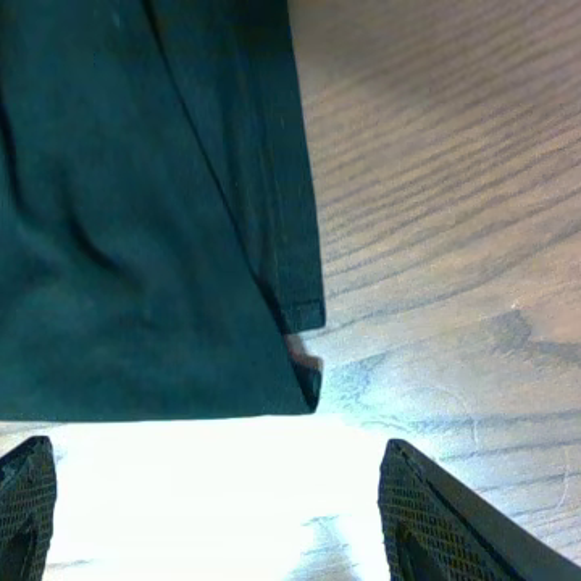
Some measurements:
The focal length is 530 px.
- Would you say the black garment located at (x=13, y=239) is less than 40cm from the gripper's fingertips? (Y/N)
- Y.
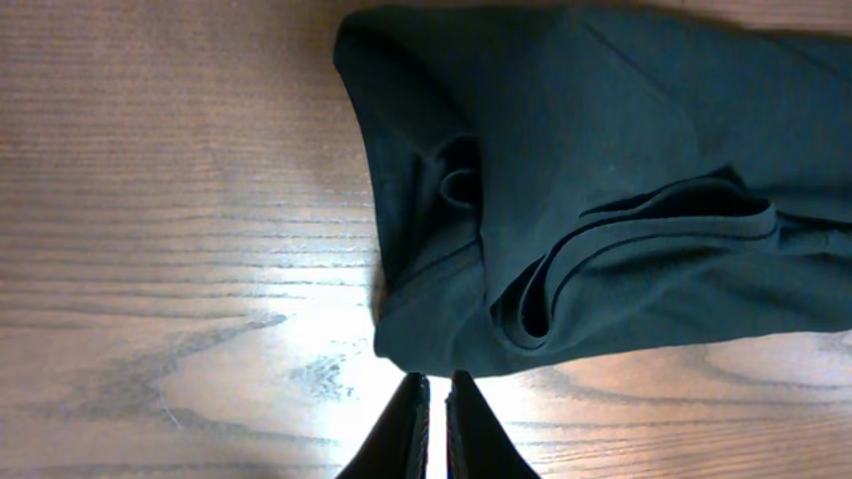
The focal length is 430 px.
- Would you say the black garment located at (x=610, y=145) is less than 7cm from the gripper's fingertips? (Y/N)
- N.
